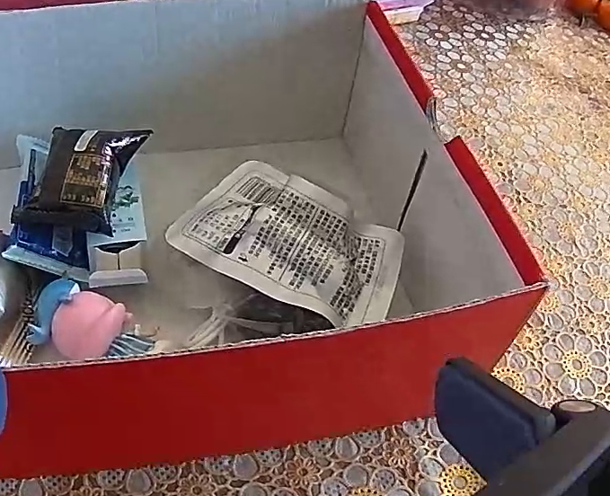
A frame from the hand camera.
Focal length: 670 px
<question>Which one is deeper in the image, the surface at x=124, y=443 or the surface at x=338, y=79? Answer in a sentence.</question>
<answer>Checking the surface at x=338, y=79 against the surface at x=124, y=443, the farther from the camera turns out to be the surface at x=338, y=79.</answer>
<question>Which one is deeper in the image, the surface at x=458, y=75 or the surface at x=398, y=374? Answer in a sentence.</question>
<answer>Checking the surface at x=398, y=374 against the surface at x=458, y=75, the farther from the camera turns out to be the surface at x=458, y=75.</answer>
<question>Which one is deeper in the image, the surface at x=453, y=387 or the red box near x=229, y=405? Answer in a sentence.</question>
<answer>Checking the red box near x=229, y=405 against the surface at x=453, y=387, the farther from the camera turns out to be the red box near x=229, y=405.</answer>
<question>Give an estimate of the distance between the red box near x=229, y=405 and the surface at x=458, y=75. Report lengths in cm. Answer in a sentence.</question>
<answer>The Euclidean distance from the red box near x=229, y=405 to the surface at x=458, y=75 measures 37.7 centimetres.</answer>
